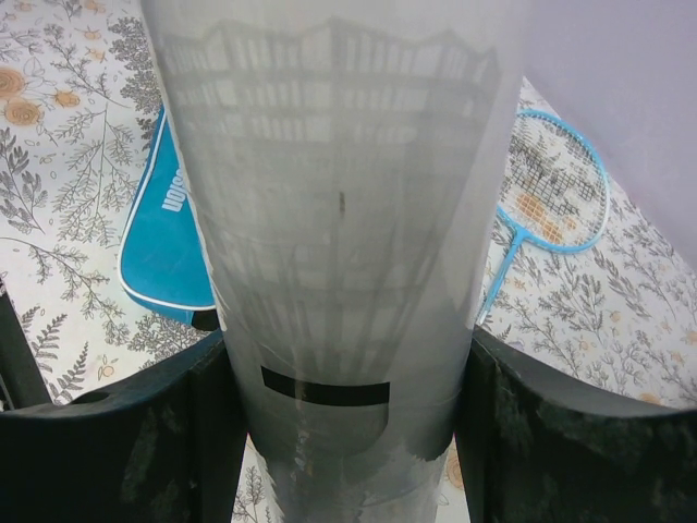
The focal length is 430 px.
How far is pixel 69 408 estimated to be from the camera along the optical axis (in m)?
0.068

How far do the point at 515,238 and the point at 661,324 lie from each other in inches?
8.41

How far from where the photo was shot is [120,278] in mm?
329

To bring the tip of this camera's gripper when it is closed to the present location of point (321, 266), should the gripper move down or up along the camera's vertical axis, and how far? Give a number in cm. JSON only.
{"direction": "up", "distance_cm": 1.9}

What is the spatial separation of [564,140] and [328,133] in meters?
0.655

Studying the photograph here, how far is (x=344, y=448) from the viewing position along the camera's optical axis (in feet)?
0.309

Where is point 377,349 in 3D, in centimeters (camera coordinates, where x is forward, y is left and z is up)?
(8.0, -0.5, -1.6)

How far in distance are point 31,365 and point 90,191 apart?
15.3 centimetres

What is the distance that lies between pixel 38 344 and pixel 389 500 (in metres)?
0.313

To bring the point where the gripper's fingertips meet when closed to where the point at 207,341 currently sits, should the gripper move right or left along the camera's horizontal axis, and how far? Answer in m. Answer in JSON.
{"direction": "left", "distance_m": 0.036}

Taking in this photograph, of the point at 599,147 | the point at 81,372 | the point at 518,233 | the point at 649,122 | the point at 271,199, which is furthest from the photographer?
the point at 599,147

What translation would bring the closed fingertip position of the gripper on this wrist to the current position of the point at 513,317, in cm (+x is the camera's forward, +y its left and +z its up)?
(29.9, -17.1, -3.5)

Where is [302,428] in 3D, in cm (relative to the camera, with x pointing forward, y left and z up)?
(9.2, 1.1, -3.5)

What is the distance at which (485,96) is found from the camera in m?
0.065

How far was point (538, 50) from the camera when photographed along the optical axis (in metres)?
0.636

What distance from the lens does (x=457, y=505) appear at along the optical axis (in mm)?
349

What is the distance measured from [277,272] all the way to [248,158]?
0.020 meters

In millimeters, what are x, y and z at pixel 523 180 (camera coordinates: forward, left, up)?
(546, -219, 110)

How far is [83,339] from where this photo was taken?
319mm

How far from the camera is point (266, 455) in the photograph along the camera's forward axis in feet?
0.357

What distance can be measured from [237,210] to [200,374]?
40mm

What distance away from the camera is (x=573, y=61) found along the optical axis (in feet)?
1.976

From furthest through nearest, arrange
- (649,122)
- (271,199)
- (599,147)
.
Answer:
(599,147) > (649,122) > (271,199)

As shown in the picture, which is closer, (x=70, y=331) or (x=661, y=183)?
(x=70, y=331)

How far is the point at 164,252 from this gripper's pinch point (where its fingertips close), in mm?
251

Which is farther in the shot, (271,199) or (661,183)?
(661,183)

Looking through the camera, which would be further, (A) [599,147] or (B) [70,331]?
(A) [599,147]
